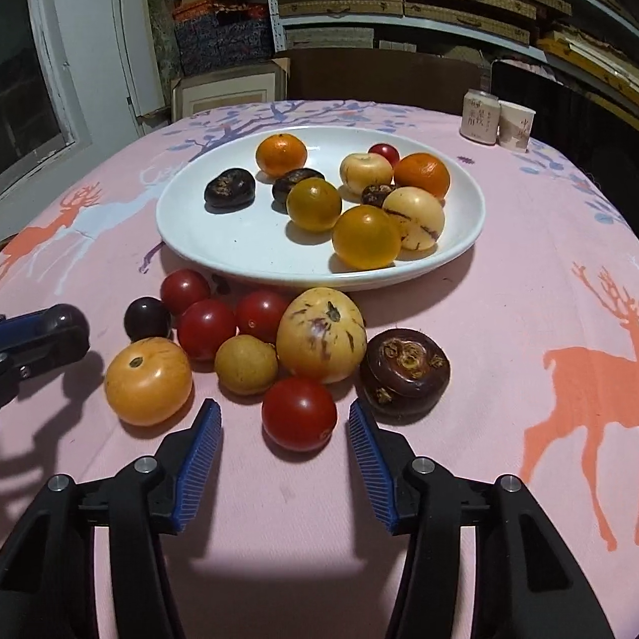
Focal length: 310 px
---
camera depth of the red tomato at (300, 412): 11.2cm
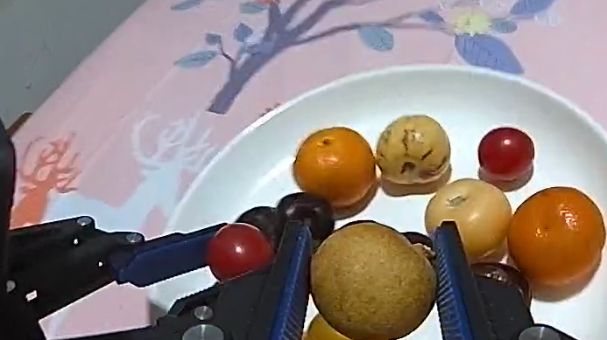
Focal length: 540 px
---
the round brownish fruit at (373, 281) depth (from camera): 10.7cm
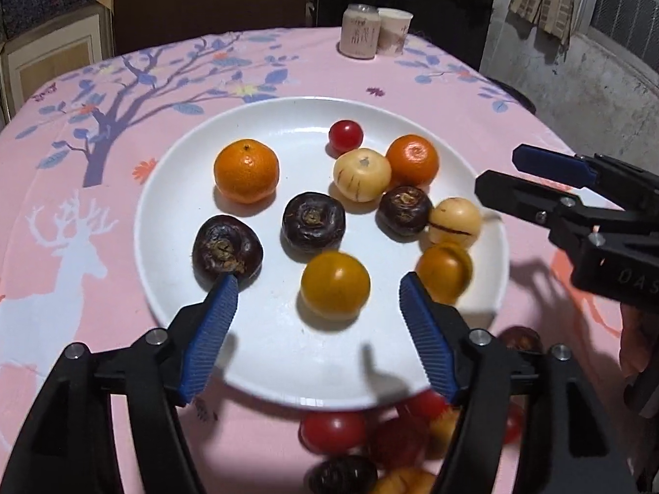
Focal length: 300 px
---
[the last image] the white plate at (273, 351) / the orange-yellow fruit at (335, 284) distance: 5.1cm
